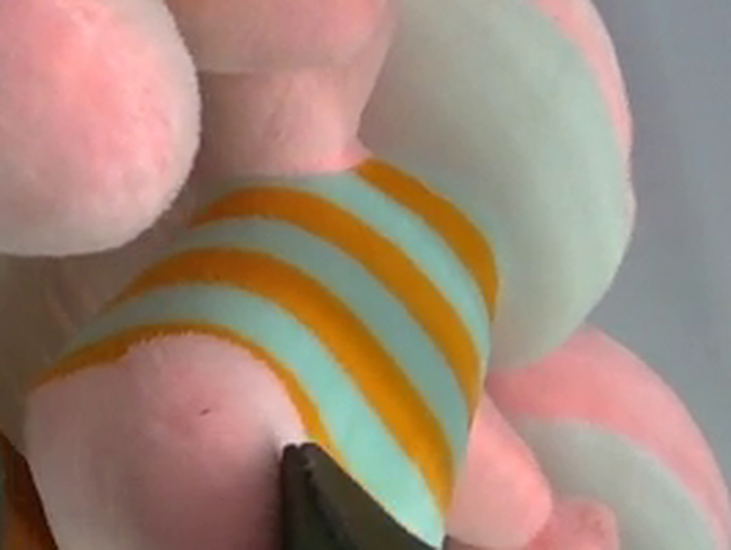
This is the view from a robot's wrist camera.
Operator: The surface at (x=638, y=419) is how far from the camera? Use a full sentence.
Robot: The surface at (x=638, y=419) appears at a camera distance of 282 mm.
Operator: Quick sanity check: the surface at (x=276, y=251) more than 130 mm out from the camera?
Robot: Yes.
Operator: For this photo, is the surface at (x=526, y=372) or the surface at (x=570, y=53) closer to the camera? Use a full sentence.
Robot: In the comparison between the surface at (x=526, y=372) and the surface at (x=570, y=53), the closer to the camera is the surface at (x=570, y=53).
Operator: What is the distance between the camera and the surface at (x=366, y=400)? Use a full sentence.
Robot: The distance between the lens and the surface at (x=366, y=400) is 165 mm.
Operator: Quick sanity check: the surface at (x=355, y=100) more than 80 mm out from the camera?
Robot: Yes.
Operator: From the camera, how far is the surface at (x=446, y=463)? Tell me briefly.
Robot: The surface at (x=446, y=463) is at a depth of 183 mm.
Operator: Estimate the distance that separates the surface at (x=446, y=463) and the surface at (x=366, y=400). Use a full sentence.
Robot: From the surface at (x=446, y=463) to the surface at (x=366, y=400) it is 25 mm.
